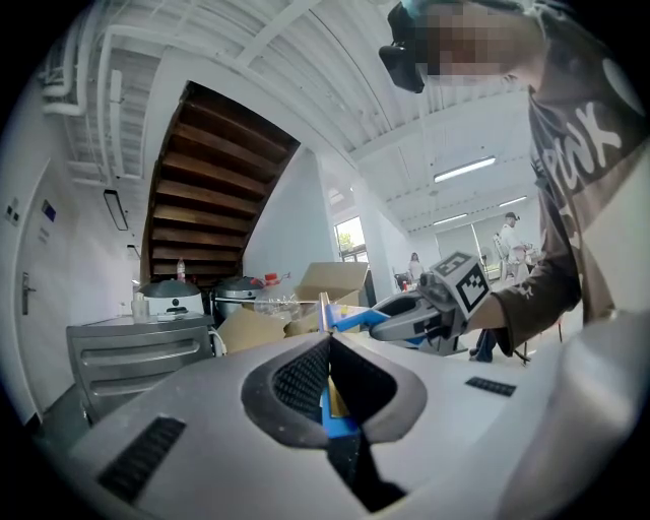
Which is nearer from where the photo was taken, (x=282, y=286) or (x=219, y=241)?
(x=282, y=286)

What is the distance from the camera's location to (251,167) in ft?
4.70

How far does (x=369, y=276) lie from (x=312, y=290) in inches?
42.50

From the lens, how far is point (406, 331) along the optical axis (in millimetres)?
166

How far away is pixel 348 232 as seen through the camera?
4.35m

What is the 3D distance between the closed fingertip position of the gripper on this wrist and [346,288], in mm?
980

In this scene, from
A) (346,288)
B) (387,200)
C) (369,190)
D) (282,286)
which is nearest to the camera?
(282,286)

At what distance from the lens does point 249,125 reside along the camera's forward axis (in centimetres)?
110.9

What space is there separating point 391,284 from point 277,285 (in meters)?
1.53

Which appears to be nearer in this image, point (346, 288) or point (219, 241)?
point (346, 288)

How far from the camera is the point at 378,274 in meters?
1.96

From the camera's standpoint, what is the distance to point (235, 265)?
2.23 m

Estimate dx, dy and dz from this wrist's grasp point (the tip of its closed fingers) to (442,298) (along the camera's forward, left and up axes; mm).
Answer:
(76, -158, -3)

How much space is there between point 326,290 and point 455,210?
215.21 inches

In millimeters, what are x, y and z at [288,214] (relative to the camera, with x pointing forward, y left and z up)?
(1741, 444, 525)

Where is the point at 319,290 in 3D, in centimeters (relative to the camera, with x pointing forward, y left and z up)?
(118.0, 5.6, -24.9)

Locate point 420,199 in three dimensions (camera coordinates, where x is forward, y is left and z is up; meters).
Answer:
(3.156, -2.227, 1.411)

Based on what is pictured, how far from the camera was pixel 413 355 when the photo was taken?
0.205 ft

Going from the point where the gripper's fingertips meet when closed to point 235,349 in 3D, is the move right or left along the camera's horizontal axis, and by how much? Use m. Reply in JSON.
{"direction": "left", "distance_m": 0.389}

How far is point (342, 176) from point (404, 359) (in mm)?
2336

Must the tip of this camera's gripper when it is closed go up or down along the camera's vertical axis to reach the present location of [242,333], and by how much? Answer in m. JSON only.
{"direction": "down", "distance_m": 0.286}

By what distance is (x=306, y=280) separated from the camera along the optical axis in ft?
4.39

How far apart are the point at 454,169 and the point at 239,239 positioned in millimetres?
3487

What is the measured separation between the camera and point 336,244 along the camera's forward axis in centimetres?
145.7

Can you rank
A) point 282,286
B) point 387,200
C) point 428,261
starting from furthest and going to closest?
point 428,261 > point 387,200 > point 282,286

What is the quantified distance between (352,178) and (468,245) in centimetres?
578.1

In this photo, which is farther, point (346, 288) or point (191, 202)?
point (191, 202)
